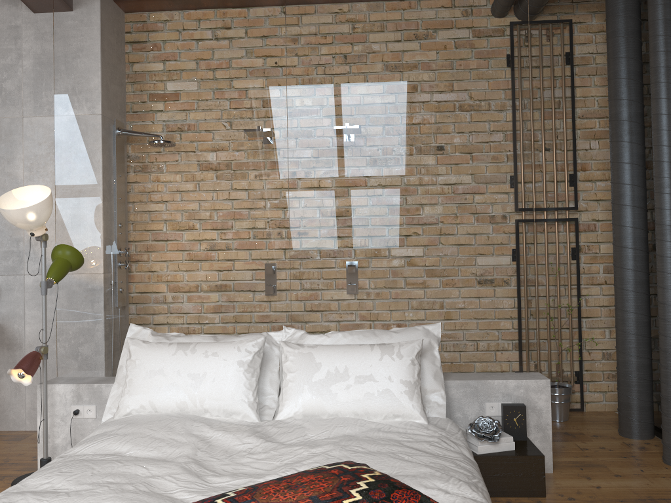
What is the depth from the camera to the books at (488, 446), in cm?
292.4
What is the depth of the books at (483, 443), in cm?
292.5
